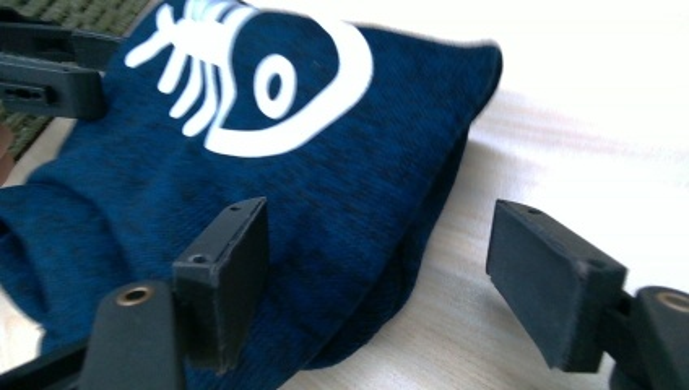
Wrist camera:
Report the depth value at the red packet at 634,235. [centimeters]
red packet not found

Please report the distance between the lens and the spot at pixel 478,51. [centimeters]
11.0

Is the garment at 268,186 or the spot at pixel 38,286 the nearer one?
garment at 268,186

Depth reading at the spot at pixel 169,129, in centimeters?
16.1

